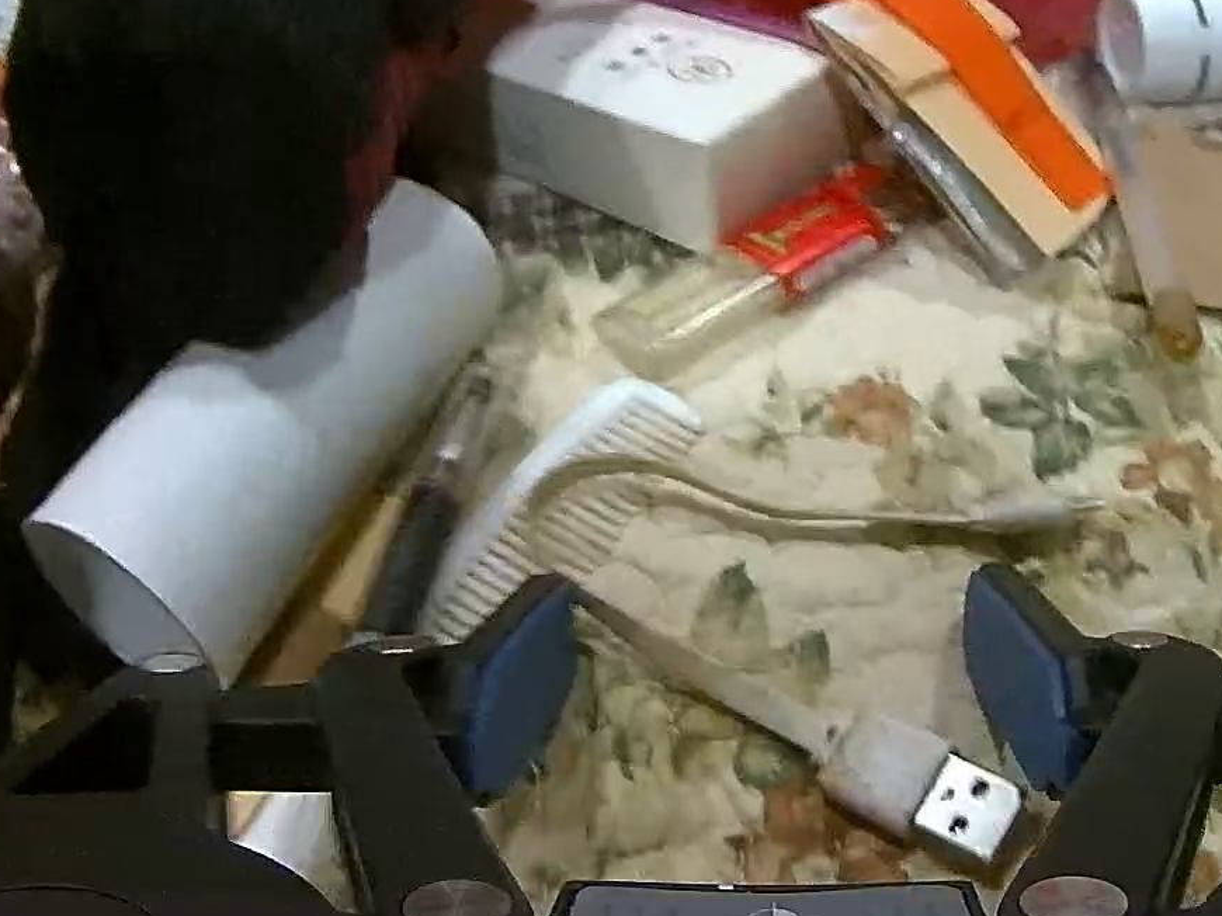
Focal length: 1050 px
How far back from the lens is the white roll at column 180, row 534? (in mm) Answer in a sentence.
The white roll at column 180, row 534 appears at a camera distance of 134 mm.
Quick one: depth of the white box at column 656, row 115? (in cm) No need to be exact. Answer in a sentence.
Relative to the camera, the white box at column 656, row 115 sits at a depth of 22 cm.
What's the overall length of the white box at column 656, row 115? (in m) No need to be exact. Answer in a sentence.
In the real world, the longest dimension of the white box at column 656, row 115 is about 0.09 m.
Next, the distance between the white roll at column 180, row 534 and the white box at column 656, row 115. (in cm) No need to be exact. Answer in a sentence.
The estimated distance from the white box at column 656, row 115 to the white roll at column 180, row 534 is 13 cm.
